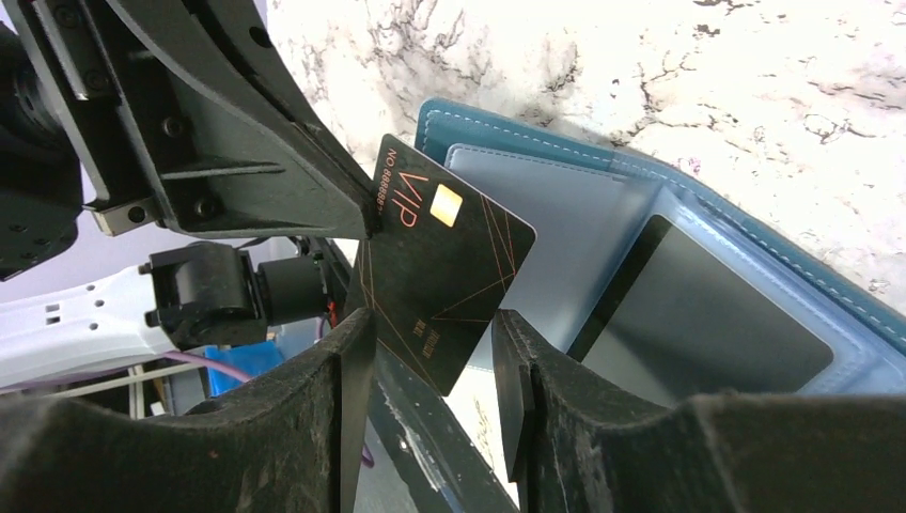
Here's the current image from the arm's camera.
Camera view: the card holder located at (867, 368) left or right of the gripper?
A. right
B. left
A.
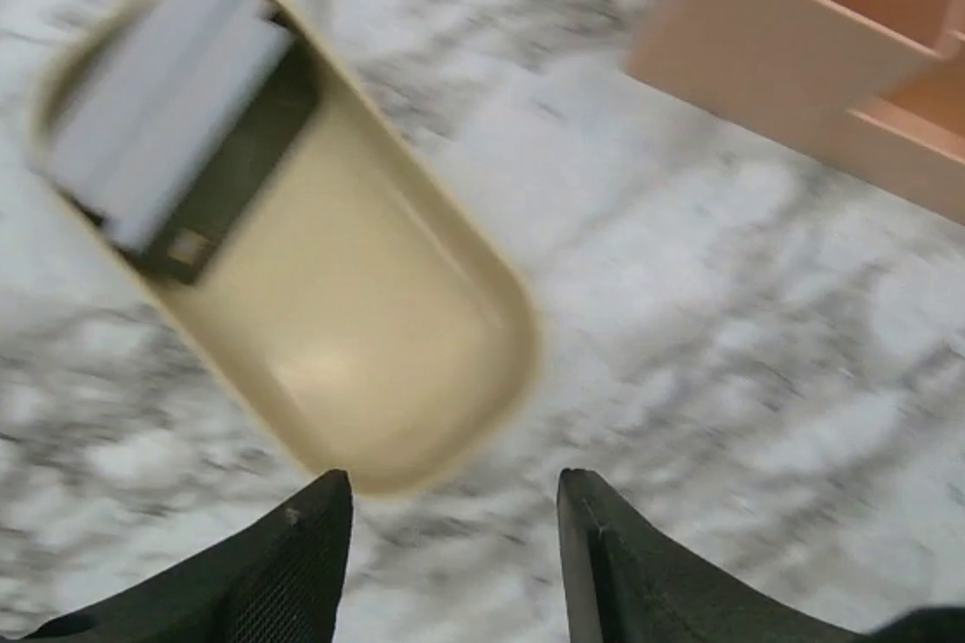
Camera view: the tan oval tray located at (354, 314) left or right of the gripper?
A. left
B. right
A.
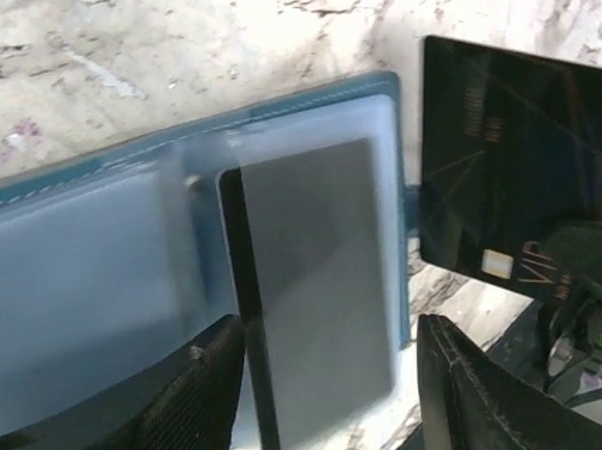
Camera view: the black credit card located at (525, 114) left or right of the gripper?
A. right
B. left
A.
